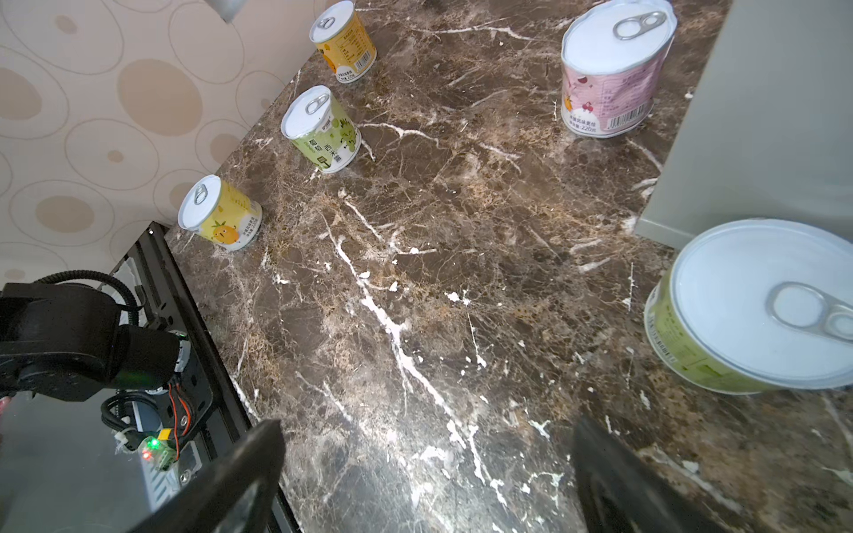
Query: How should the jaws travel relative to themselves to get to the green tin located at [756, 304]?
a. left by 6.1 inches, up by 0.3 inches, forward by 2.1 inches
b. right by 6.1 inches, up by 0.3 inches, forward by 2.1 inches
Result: b.
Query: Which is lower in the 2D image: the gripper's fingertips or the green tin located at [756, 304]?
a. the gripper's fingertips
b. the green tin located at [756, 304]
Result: a.
